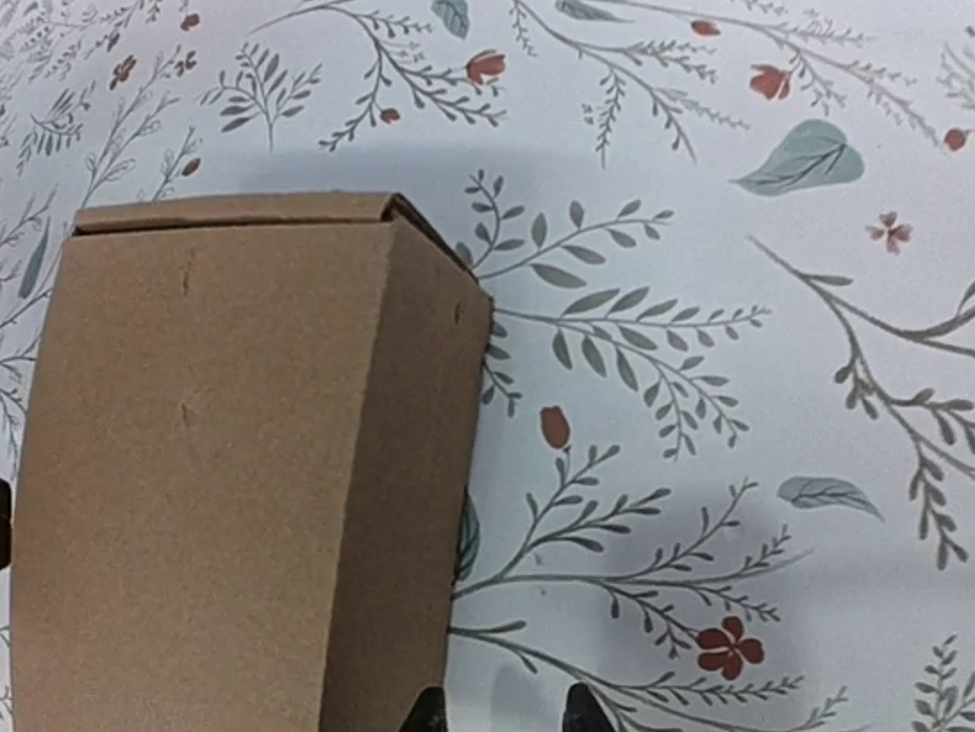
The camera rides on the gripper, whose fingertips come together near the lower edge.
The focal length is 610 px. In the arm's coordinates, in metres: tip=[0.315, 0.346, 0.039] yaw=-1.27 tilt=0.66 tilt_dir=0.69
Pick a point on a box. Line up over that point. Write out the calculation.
Box: pixel (227, 509)
Where the gripper would land: (547, 658)
Gap right in the picture: about -0.042 m
Gap up in the picture: about 0.035 m
Picture right, in the arm's axes = (cos(yaw), sin(yaw)) = (cos(-1.27), sin(-1.27)) = (0.296, -0.955)
Picture up, in the arm's axes = (-sin(yaw), cos(yaw)) = (0.955, 0.296)
Move = gap right * picture right + gap up * picture up = -0.042 * (0.296, -0.955) + 0.035 * (0.955, 0.296) = (0.021, 0.050) m
Target = tip + move = (0.315, 0.346) + (0.021, 0.050) = (0.336, 0.396) m
Length of the move = sqrt(0.021^2 + 0.050^2) = 0.054 m
Already lined up (within 0.02 m)? 0.054 >= 0.02, so no
